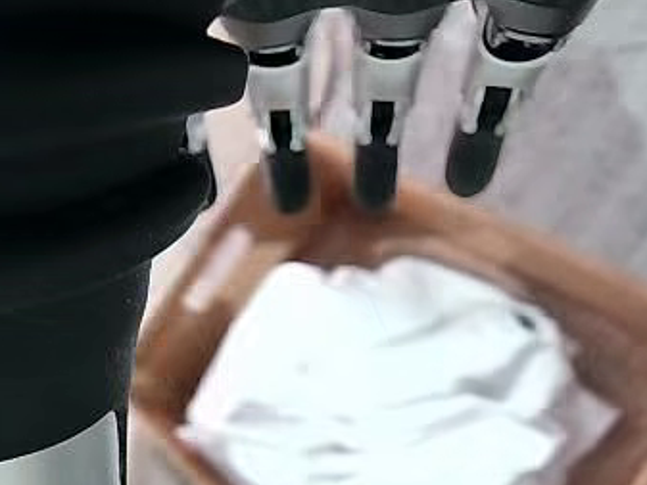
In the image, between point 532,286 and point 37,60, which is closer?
point 37,60

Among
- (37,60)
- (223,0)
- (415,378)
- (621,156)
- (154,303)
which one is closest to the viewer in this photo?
(37,60)

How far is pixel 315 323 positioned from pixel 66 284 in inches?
13.50

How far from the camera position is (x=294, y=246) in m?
0.542

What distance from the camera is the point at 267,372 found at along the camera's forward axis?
37.9cm

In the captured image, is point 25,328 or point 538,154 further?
point 538,154

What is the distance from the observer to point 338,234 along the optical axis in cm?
54.3

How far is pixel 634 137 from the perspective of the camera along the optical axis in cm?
58.9

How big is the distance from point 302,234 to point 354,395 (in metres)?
0.209

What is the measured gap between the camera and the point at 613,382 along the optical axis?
1.294 ft

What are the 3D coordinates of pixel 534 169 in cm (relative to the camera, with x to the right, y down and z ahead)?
(20.9, -6.8, 62.1)

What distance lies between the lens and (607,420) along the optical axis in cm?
37.1

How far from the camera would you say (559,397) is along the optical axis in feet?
1.220

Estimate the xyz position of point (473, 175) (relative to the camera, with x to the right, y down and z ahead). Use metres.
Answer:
(0.044, -0.019, 0.184)

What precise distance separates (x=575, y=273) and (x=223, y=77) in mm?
351

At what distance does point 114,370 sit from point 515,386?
0.344 metres

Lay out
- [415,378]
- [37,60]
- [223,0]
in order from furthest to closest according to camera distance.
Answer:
[415,378], [223,0], [37,60]

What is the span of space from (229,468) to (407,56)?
330mm

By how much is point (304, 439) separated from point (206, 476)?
8.8cm

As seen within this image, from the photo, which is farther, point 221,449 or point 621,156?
point 621,156

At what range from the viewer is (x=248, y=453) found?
38.4 cm

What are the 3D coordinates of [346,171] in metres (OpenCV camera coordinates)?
(0.020, -0.056, 0.504)

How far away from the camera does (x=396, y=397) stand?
359 mm
